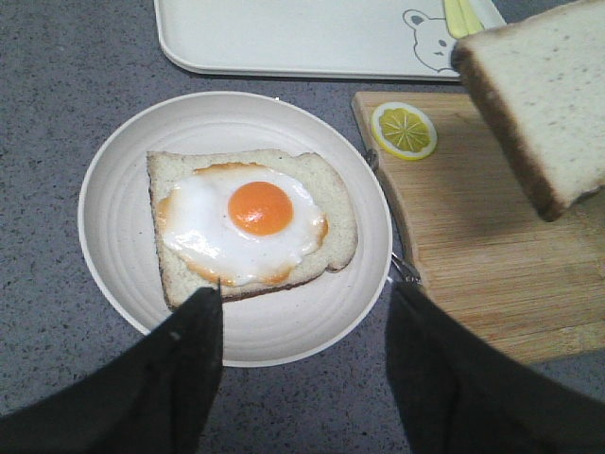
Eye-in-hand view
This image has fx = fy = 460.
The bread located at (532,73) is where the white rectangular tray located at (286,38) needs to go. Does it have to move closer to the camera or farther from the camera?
closer
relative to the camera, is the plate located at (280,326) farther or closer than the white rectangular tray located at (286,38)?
closer
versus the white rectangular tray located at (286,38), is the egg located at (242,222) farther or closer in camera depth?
closer
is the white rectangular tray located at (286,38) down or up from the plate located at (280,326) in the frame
up
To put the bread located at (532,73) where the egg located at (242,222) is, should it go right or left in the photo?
left
